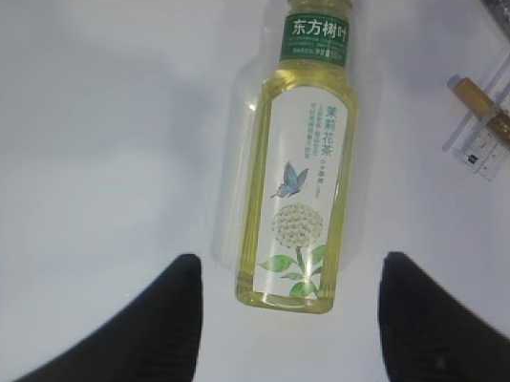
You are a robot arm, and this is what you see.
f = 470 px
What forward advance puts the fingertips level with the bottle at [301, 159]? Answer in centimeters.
Something like 14.4 centimeters.
